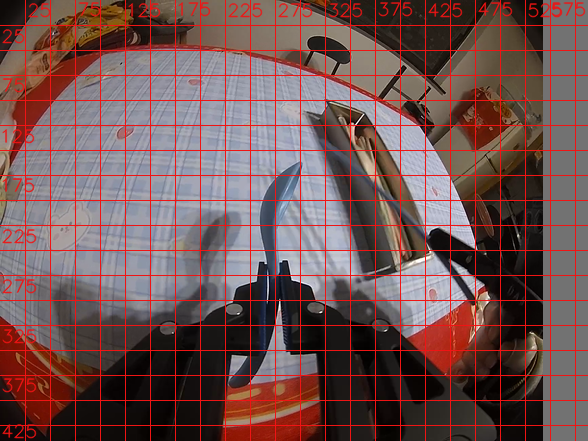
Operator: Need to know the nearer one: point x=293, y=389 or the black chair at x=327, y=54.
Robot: Point x=293, y=389
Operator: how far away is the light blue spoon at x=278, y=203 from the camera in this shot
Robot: 12.2cm
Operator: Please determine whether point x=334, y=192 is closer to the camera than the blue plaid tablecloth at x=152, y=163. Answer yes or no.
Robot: No
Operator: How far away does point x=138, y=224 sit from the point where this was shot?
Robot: 16.9cm
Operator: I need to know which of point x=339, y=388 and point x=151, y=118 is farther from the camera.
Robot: Point x=151, y=118
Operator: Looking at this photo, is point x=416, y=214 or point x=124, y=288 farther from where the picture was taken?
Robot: Point x=416, y=214
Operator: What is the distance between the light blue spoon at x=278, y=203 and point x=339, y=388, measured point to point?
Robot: 10.0cm
